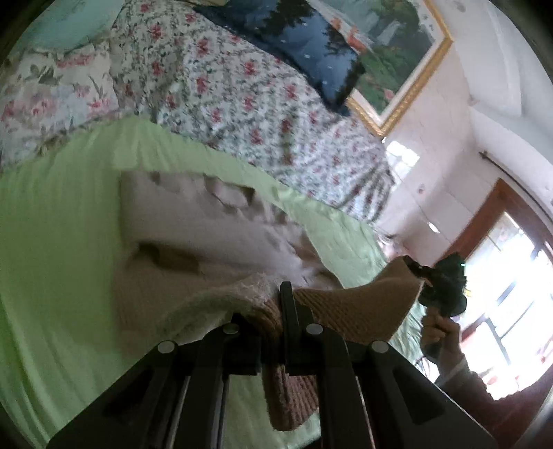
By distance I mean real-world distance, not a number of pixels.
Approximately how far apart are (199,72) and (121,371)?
0.628 meters

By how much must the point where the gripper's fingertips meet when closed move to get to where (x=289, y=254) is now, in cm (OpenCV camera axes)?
(3.9, 1.5, 33.8)

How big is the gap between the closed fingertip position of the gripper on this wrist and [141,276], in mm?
200

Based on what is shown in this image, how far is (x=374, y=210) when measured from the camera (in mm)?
1089

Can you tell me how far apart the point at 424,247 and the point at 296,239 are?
6.512 feet

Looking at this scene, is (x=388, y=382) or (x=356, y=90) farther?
(x=356, y=90)

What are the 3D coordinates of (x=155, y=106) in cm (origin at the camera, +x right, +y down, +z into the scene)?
(-32.5, -34.8, 45.4)

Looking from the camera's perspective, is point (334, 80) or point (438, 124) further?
point (438, 124)

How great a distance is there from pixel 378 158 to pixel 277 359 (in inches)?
43.00

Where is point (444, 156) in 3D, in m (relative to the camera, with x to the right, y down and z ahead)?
(1.494, -0.651, 1.314)

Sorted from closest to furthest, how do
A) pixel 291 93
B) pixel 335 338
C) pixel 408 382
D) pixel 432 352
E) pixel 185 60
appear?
pixel 408 382 → pixel 335 338 → pixel 432 352 → pixel 185 60 → pixel 291 93

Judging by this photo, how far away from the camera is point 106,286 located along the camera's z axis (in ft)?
0.625

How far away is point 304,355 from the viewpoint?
71 millimetres

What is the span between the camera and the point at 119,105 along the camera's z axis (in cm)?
39.2

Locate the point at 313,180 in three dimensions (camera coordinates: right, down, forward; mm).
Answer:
(164, -204, 821)

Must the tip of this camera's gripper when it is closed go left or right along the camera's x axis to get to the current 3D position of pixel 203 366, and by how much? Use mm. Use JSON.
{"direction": "left", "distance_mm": 23}

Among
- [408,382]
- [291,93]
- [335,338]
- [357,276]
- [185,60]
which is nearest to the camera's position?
[408,382]

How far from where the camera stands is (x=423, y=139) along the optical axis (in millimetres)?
1124

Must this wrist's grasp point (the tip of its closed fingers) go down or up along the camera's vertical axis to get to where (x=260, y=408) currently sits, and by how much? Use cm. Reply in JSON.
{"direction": "down", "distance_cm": 18.1}

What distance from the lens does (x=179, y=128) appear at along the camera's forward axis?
529mm

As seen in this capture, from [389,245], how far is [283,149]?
4.820 feet

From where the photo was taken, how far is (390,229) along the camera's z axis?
5.555 ft

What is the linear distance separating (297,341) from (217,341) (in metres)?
0.032

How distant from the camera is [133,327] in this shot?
7.19 inches

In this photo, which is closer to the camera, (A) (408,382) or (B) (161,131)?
(A) (408,382)

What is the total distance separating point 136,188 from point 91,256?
16.3 cm

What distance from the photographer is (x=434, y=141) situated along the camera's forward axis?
1164mm
